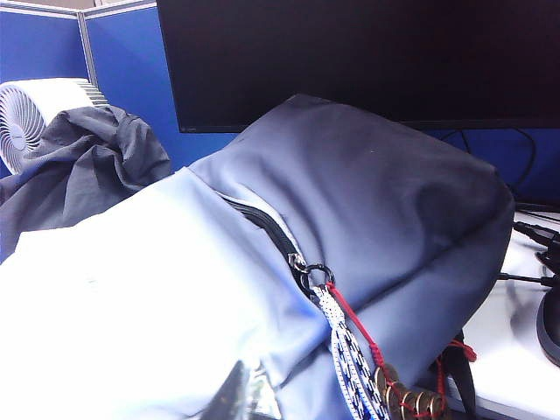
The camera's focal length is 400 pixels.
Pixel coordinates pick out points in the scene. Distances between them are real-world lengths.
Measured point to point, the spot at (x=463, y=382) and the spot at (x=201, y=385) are 6.9 inches apart.
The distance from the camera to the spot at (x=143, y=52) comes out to 34.3 inches.
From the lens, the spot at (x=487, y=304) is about 14.7 inches away.
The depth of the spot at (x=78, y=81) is 31.5 inches.
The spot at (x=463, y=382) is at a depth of 10.7 inches.
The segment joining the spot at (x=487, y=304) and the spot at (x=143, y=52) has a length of 32.5 inches.
